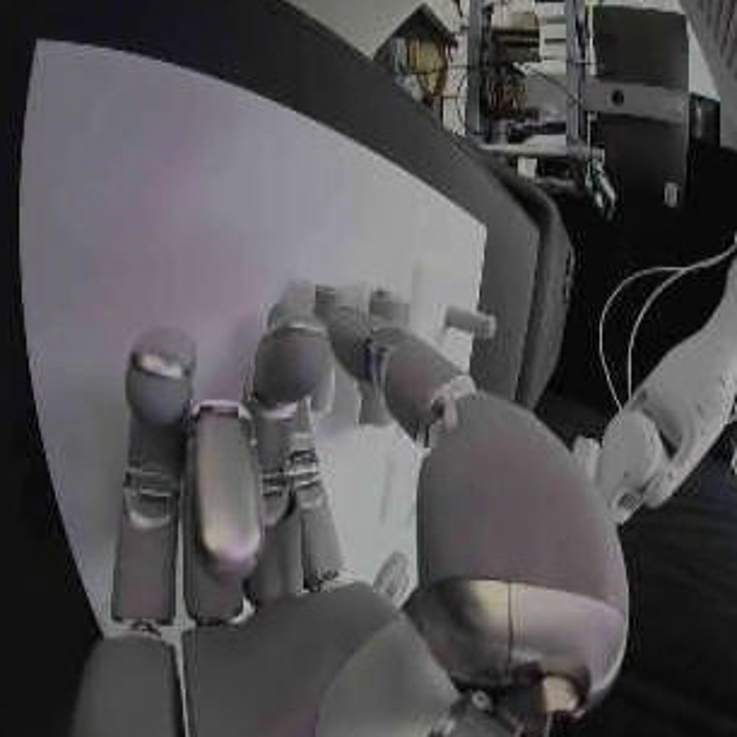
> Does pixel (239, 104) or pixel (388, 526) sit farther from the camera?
pixel (388, 526)
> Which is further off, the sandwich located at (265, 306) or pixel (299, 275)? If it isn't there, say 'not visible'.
not visible
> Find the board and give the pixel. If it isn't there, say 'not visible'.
(140, 210)
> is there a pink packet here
No
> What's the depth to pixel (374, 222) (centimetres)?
18.9
